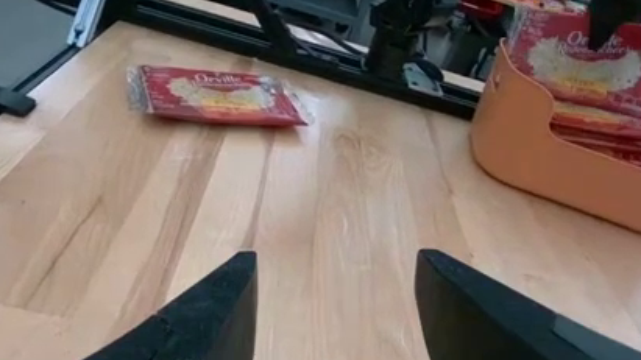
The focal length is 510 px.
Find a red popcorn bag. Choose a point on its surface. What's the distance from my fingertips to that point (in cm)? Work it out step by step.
Where the fingertips would meet: pixel (334, 269), depth ≈ 10.9 cm
Red popcorn bag: pixel (201, 95), depth ≈ 49.8 cm
Forward = object depth − fingertip depth = 49.8 − 10.9 = 38.9 cm
Right of the fingertips ≈ -9.3 cm
Down from the fingertips ≈ -10.5 cm
Straight-line distance = √(forward² + right² + down²) = √(38.9² + (-9.3)² + (-10.5)²) = 41.4 cm
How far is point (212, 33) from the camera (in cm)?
64.2
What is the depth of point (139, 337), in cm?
6.6
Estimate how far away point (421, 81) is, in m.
0.677
